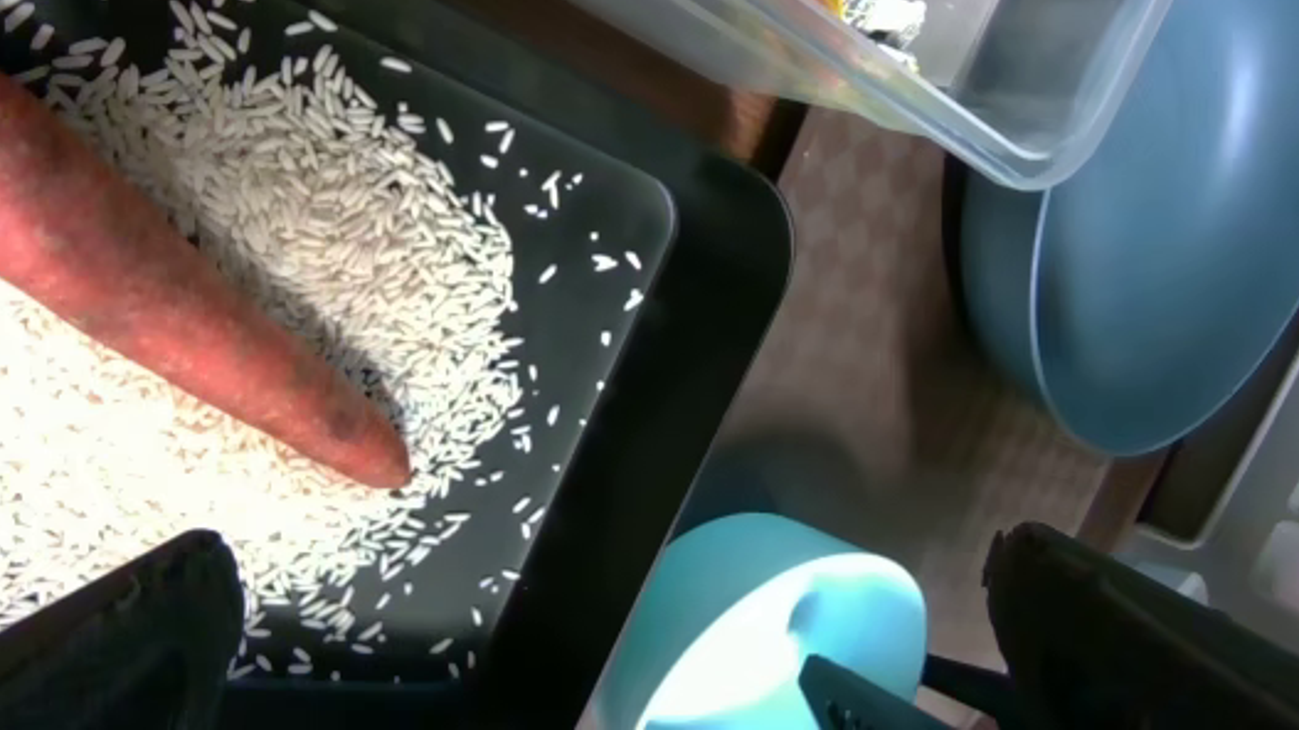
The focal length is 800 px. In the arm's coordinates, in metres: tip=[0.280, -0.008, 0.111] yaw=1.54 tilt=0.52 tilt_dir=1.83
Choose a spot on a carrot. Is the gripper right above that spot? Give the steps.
Carrot: pixel (107, 247)
Going straight down, the gripper lands at: (369, 294)
Error right in the image: about -0.051 m
Error up in the image: about 0.023 m
Image right, in the arm's axes = (cos(yaw), sin(yaw)) = (cos(1.54), sin(1.54)) = (0.031, 1.000)
Image up, in the arm's axes = (-sin(yaw), cos(yaw)) = (-1.000, 0.031)
Move = error right * image right + error up * image up = -0.051 * (0.031, 1.000) + 0.023 * (-1.000, 0.031) = (-0.025, -0.050) m
New position = tip + move = (0.280, -0.008) + (-0.025, -0.050) = (0.255, -0.058) m
Length of the move = sqrt((-0.025)^2 + (-0.050)^2) = 0.056 m
Lined up (within 0.02 m)? 0.056 >= 0.02, so no
